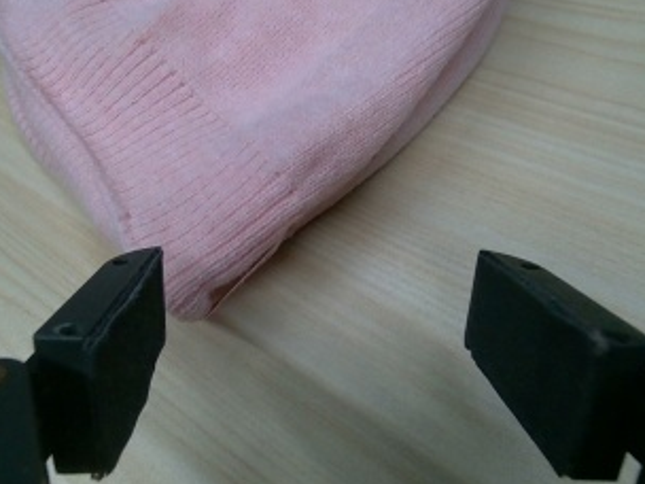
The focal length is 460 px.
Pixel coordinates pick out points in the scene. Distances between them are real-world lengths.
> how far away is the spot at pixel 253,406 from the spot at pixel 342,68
It's about 9.5 cm.
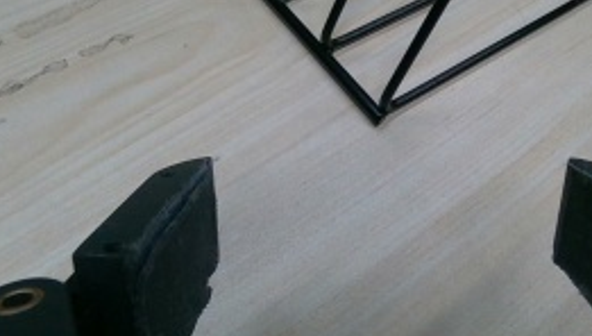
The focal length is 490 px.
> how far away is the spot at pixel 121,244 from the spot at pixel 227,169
It's about 8.6 cm.
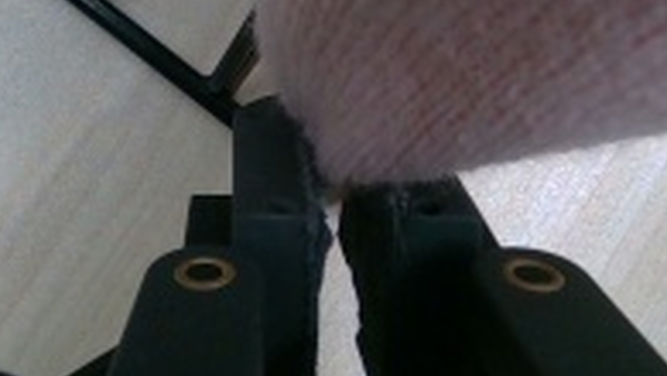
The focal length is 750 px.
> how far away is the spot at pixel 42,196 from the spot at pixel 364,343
It's about 7.3 cm.
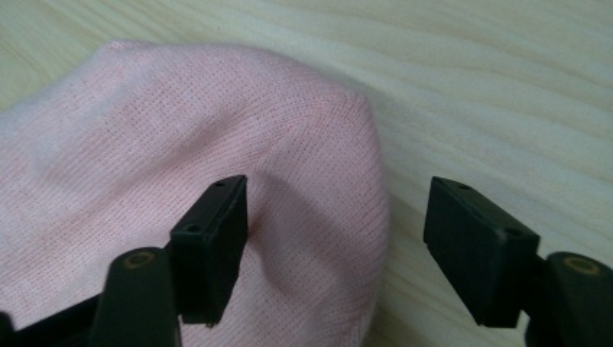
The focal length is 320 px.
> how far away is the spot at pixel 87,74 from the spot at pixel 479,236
It's about 13.5 cm.
